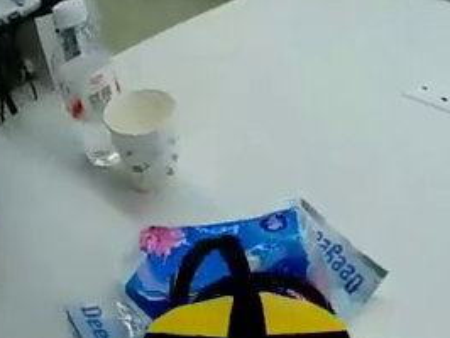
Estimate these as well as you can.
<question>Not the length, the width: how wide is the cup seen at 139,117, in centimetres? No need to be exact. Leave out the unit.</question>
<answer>5</answer>
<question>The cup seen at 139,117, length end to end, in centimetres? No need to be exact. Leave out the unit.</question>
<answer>10</answer>
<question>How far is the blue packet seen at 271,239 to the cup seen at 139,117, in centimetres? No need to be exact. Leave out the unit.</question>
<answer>17</answer>
